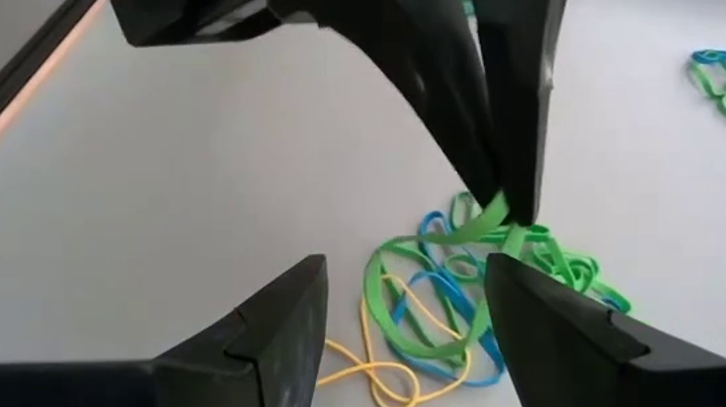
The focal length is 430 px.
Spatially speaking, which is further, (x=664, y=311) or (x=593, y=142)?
(x=593, y=142)

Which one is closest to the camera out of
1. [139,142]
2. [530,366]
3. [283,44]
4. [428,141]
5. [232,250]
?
[530,366]

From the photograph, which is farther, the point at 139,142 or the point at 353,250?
the point at 139,142

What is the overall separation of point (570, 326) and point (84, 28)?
0.40m

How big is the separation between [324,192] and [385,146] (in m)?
0.06

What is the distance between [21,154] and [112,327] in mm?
136

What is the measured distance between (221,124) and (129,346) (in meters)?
0.15

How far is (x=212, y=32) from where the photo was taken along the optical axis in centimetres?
13.7

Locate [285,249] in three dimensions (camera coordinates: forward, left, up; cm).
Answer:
(25.3, 4.5, -2.6)

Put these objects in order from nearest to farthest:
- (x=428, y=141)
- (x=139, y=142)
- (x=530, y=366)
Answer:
(x=530, y=366)
(x=139, y=142)
(x=428, y=141)

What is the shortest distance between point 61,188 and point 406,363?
22.4 centimetres

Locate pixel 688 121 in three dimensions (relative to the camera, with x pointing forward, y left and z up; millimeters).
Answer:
(368, -283, 71)

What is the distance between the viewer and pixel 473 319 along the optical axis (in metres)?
0.24

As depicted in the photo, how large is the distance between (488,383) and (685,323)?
136mm

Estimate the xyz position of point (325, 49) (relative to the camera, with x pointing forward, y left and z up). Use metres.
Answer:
(0.361, 0.031, 0.129)

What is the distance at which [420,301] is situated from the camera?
243 millimetres

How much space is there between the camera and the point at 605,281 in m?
0.27

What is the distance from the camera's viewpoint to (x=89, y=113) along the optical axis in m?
0.29

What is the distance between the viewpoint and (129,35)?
0.401ft

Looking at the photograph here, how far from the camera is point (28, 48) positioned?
1.046ft

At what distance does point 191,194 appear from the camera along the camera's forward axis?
26.5 centimetres

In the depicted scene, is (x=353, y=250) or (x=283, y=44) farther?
(x=283, y=44)

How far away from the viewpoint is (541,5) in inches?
3.33
